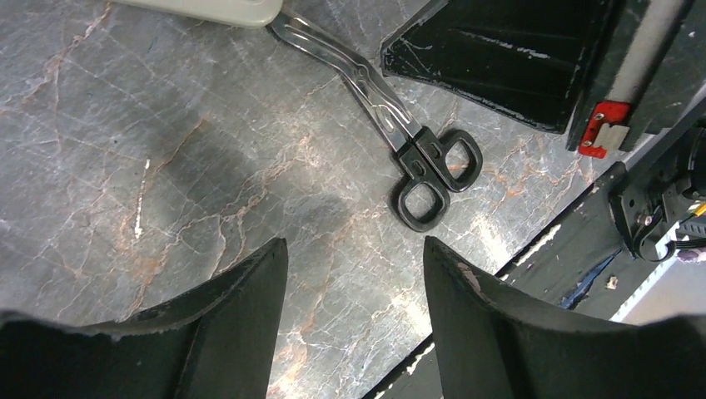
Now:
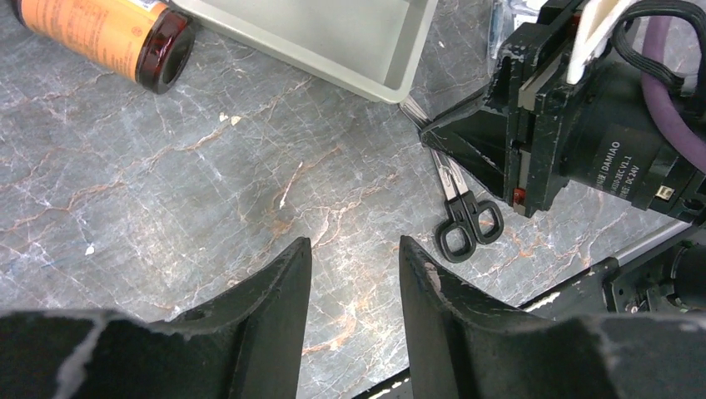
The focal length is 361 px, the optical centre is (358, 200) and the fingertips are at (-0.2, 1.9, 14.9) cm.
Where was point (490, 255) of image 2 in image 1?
[469, 208]
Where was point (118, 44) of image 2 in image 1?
out of view
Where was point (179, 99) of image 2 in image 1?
out of view
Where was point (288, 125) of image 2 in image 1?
[99, 104]
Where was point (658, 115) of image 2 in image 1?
out of view
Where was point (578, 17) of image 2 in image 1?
out of view
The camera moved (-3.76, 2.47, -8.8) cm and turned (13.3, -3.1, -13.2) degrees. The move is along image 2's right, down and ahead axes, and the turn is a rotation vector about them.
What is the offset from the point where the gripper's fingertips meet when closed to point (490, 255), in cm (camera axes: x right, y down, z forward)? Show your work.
In image 1: (469, 208)
Lens distortion: small
With the camera's turn undone = (469, 208) rotated by (-13.3, 3.1, 13.2) degrees = (481, 324)
Disparity in y = 324 − 255 = 69 px
Pixels from centre = 324 − 200 = 124 px
Depth = (focal length × move down − pixels from centre × move ahead) ÷ disparity = (361 × 2.47 − 124 × (-8.8)) ÷ 69 = (891.67 − (-1091.2)) ÷ 69 = 1982.87 ÷ 69 = 28.7 cm
Right of the camera = (x − centre x) × depth ÷ focal length = (490 − 358) × 28.7 ÷ 361 = 10.5 cm
Down from the camera = (y − centre y) × depth ÷ focal length = (255 − 200) × 28.7 ÷ 361 = 4.4 cm
From the fingertips = (right, down, depth) − fingertips = (10.5, 4.4, 28.7) − (-0.2, 1.9, 14.9) = (10.7, 2.5, 13.8) cm
Between the fingers? no
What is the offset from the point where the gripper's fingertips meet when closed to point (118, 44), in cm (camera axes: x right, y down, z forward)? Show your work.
In image 1: out of view, so can't triangulate
Depth by eye ≈ 16.7 cm
Right of the camera ≈ -11.3 cm
Down from the camera ≈ -7.3 cm
From the fingertips = (right, down, depth) − fingertips = (-11.3, -7.3, 16.7) − (-0.2, 1.9, 14.9) = (-11.1, -9.2, 1.8) cm
Between the fingers? no
